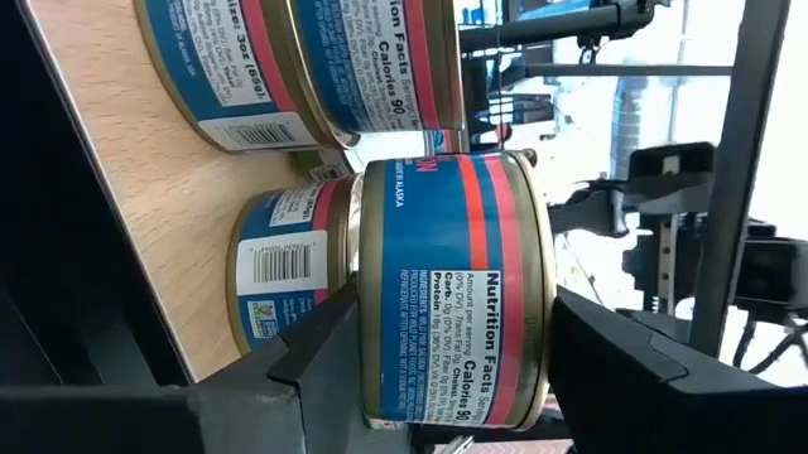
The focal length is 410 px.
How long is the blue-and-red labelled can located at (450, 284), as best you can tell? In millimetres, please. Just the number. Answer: 69
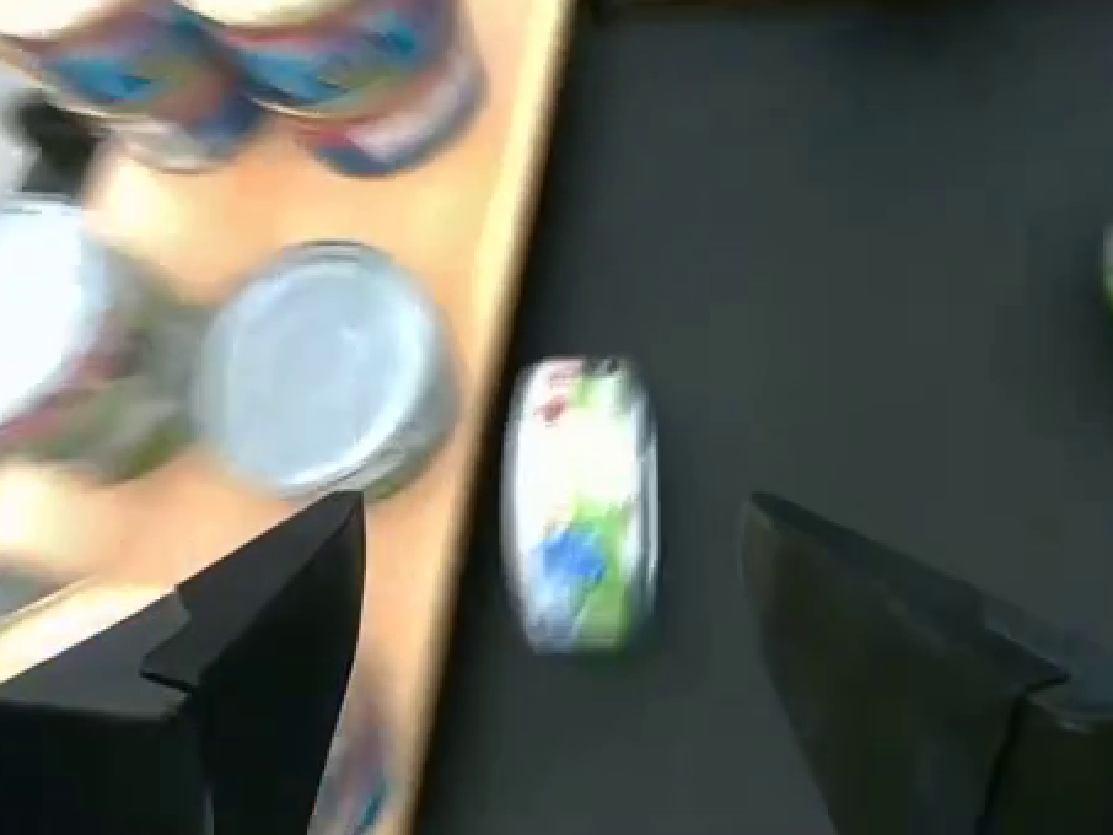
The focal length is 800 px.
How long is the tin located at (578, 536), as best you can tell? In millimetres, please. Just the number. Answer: 82
